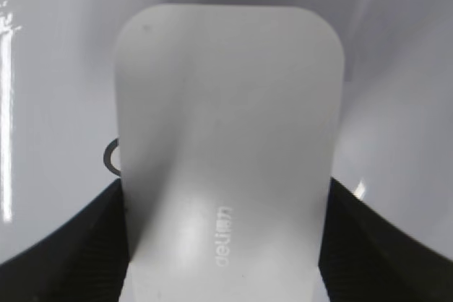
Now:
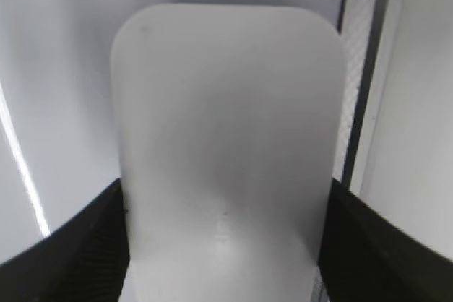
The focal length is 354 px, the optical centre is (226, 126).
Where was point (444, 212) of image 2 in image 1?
out of view
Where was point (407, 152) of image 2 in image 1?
out of view
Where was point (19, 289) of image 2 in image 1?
on the gripper
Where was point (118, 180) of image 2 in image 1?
on the gripper
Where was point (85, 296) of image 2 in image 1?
on the gripper
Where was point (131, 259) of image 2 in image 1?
moved
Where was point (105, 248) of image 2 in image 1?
on the gripper
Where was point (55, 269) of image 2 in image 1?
on the gripper
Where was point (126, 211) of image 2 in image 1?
on the gripper
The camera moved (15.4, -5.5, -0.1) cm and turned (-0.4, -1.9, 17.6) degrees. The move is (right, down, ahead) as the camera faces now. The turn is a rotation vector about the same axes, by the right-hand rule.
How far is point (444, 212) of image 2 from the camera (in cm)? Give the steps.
Match in image 1: out of view, so can't triangulate
Depth: about 13.1 cm
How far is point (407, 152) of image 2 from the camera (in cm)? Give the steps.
Match in image 1: out of view, so can't triangulate
Depth: about 12.1 cm
